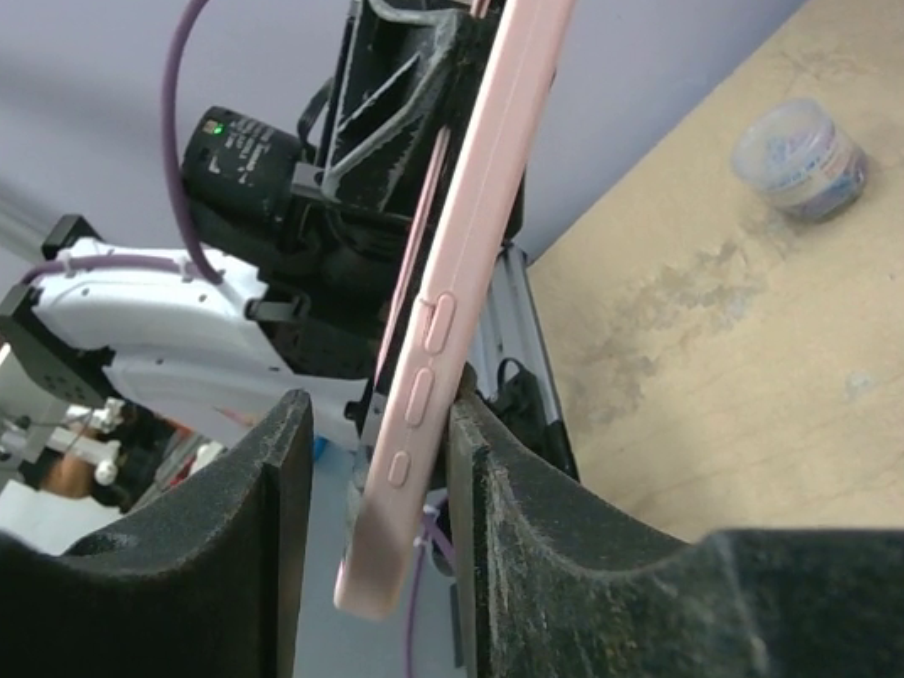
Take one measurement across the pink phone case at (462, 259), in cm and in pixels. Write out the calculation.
True span ~ 1.1 cm
Opposite edges: (431, 250), (491, 268)
Span in pixels = sqrt((491 - 431)**2 + (268 - 250)**2) = 63 px
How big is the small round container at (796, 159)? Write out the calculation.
True span ~ 7.4 cm
Opposite edges: (758, 119), (846, 206)
Span in pixels = sqrt((846 - 758)**2 + (206 - 119)**2) = 124 px
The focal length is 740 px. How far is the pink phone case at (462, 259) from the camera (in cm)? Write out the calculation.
Distance from the camera = focal length * true span / span in pixels = 740 * 1.1 / 63 = 12.9 cm
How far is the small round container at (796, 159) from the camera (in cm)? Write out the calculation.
Distance from the camera = focal length * true span / span in pixels = 740 * 7.4 / 124 = 44.2 cm
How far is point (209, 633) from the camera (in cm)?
6.1
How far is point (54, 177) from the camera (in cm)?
74.1
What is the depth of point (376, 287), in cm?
35.4
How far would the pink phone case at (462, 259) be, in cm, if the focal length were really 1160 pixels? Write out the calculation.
Distance from the camera = focal length * true span / span in pixels = 1160 * 1.1 / 63 = 20.3 cm
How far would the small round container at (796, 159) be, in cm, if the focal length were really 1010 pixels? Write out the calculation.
Distance from the camera = focal length * true span / span in pixels = 1010 * 7.4 / 124 = 60.3 cm
